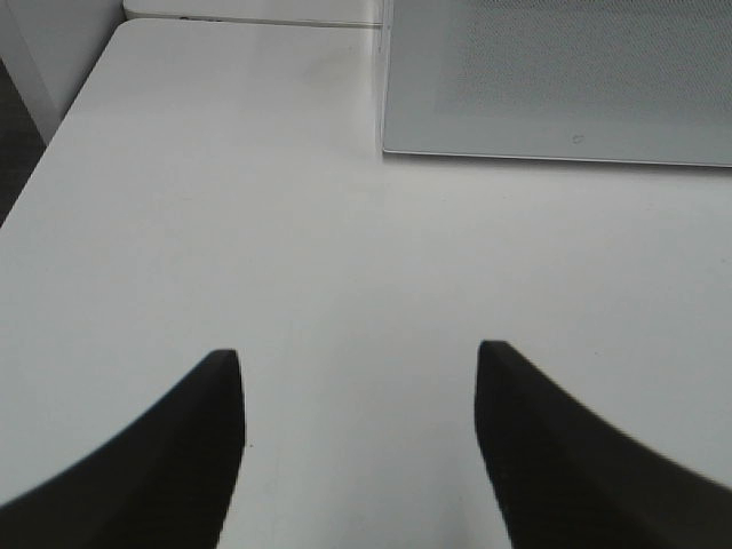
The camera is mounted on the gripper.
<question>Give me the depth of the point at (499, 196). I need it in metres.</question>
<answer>Depth: 0.517 metres.</answer>
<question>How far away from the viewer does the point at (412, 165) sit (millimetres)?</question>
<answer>The depth is 541 millimetres.</answer>
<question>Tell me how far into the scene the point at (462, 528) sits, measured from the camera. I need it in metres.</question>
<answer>0.330 metres, roughly.</answer>
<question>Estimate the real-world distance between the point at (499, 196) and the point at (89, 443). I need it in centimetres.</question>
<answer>My estimate is 37.7 centimetres.</answer>
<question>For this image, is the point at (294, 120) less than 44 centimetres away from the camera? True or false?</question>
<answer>False</answer>
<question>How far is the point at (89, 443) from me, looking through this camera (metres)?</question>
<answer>Approximately 0.356 metres.</answer>
